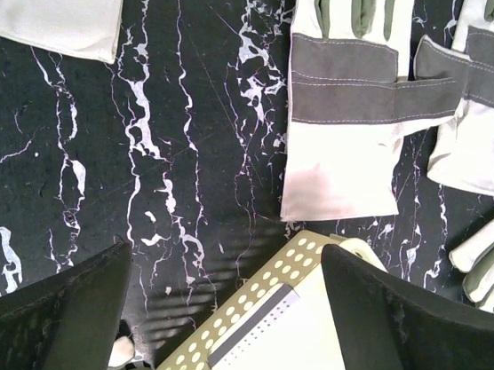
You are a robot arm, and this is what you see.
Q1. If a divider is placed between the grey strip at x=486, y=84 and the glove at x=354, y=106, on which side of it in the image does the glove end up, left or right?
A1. left

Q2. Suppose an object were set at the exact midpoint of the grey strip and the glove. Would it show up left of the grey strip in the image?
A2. yes

